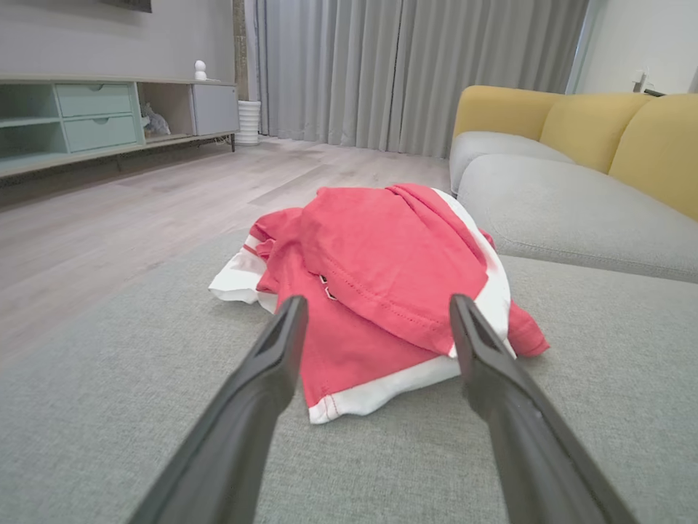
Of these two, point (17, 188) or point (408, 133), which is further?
point (408, 133)

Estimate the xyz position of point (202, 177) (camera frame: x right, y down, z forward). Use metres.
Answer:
(-0.822, -0.472, 2.081)

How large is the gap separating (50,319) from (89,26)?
1870 mm

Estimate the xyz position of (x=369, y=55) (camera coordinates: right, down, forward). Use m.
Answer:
(0.194, -1.887, 3.295)

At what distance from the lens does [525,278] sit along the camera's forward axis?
14.29 inches

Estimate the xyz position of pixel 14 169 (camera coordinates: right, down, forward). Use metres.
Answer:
(-1.266, -0.350, 1.398)

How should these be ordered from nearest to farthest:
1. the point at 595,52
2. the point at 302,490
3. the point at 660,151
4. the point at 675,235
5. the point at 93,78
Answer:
1. the point at 302,490
2. the point at 675,235
3. the point at 660,151
4. the point at 93,78
5. the point at 595,52

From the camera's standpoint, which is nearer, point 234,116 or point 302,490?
point 302,490

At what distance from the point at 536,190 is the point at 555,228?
9.57 inches

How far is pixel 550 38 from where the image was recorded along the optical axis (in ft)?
9.49

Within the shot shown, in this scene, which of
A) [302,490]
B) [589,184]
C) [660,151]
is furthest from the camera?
[660,151]

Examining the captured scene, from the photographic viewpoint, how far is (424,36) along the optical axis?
312.8 centimetres

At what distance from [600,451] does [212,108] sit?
2757 mm

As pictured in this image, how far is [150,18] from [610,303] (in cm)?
291.5

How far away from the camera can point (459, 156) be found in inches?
73.63

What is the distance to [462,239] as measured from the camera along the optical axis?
0.26m

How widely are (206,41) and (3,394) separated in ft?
10.67

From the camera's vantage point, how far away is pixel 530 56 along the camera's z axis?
298.0 cm

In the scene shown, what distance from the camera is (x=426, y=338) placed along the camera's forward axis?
0.628 feet

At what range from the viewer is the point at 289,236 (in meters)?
0.26

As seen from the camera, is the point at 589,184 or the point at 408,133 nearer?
the point at 589,184

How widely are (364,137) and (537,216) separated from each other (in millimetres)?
3135

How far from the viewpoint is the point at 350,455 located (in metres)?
0.18
